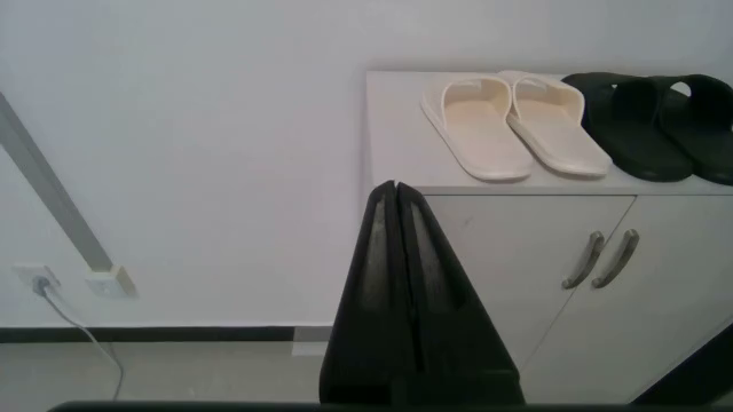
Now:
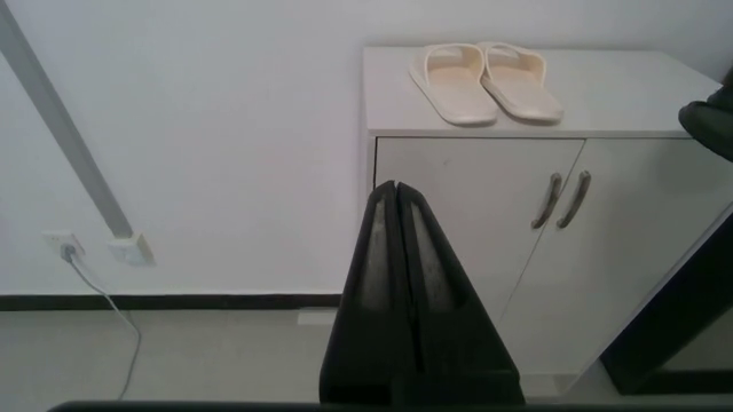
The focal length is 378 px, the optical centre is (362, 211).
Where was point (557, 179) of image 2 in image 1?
[598, 238]
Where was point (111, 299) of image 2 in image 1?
[89, 331]
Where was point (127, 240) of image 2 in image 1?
[106, 274]
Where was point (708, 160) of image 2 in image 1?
out of view
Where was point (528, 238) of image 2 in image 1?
[558, 296]
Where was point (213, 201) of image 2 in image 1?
[199, 234]
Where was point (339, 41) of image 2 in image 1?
[340, 64]
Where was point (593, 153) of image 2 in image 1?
[644, 211]
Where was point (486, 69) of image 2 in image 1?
[513, 106]
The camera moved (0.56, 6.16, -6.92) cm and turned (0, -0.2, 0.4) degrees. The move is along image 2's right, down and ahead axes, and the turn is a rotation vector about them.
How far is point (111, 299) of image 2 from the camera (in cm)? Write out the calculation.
In image 1: (89, 331)
Lens distortion: small
With the camera's turn undone = (89, 331) rotated by (0, 0.2, -0.4) degrees = (92, 333)
Disparity in y = 333 − 299 = 34 px
Pixels from centre = 333 − 211 = 122 px
Depth = (focal length × move down − pixels from centre × move ahead) / disparity = (378 × 6.16 − 122 × (-6.92)) / 34 = (2328.48 − (-844.24)) / 34 = 3172.72 / 34 = 93.3 cm
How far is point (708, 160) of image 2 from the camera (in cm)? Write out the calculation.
In image 1: out of view, so can't triangulate
Depth by eye ≈ 43.3 cm
